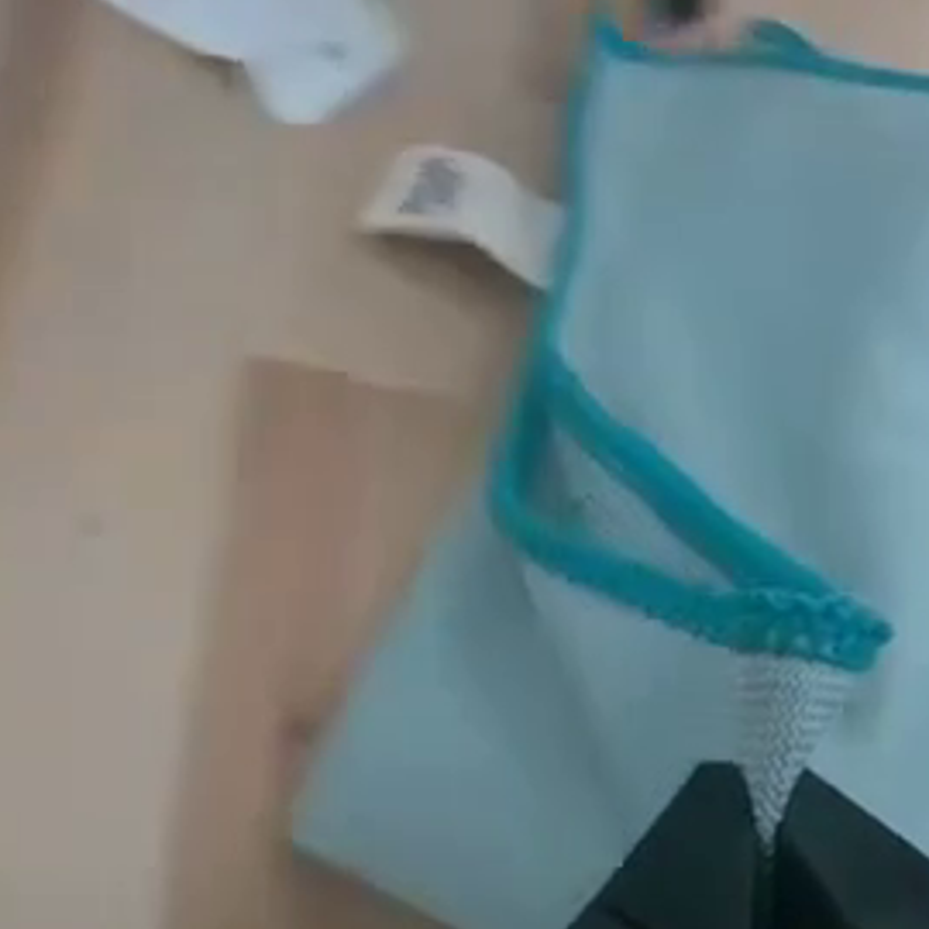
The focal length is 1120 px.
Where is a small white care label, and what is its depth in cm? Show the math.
Pixel: (452, 197)
Edges: (385, 181), (554, 237)
Apparent size = √((554 − 385)² + (237 − 181)²) = 178 px
Real size ≈ 3.1 cm
Distance = focal length × real size / apparent size = 1120 × 3.1 / 178 = 19.5 cm
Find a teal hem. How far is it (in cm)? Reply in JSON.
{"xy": [603, 569], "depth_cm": 16.1}
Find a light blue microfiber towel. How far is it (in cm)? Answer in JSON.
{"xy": [903, 535], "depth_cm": 19.6}
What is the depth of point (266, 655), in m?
0.156
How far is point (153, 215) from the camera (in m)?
0.176
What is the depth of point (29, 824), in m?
0.136
